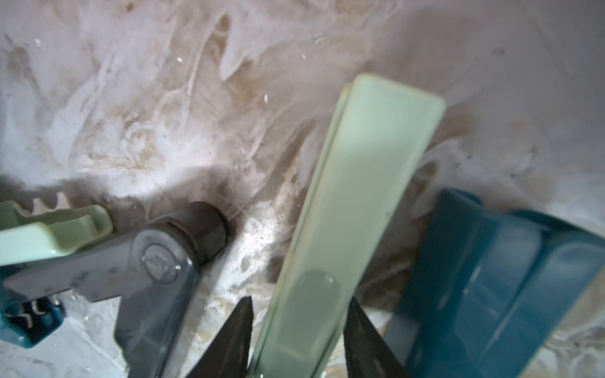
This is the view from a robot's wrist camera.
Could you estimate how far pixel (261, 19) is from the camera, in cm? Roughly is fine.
8 centimetres.

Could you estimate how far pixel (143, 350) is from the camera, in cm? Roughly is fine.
10 centimetres.

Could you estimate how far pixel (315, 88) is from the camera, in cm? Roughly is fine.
8 centimetres.

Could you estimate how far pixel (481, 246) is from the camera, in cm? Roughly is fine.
6 centimetres.

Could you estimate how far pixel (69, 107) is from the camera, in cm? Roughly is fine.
11 centimetres.

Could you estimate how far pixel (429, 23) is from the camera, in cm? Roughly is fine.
7 centimetres.

